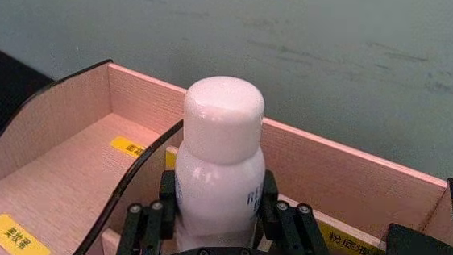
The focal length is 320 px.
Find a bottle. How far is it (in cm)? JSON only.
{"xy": [219, 169], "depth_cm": 12.7}
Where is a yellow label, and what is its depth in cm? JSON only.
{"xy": [21, 244], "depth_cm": 19.2}
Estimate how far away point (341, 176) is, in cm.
20.8
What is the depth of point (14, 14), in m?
0.560
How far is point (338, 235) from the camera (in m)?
0.164
